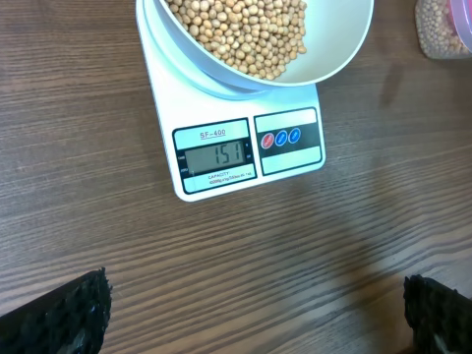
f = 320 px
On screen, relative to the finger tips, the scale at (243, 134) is higher.
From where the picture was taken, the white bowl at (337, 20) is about 26.1 centimeters away.
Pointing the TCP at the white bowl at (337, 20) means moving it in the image up.
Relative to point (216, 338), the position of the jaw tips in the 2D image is higher.
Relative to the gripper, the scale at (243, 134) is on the left.
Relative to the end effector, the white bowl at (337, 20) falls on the right.
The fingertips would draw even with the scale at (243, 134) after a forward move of 20.0 centimeters.
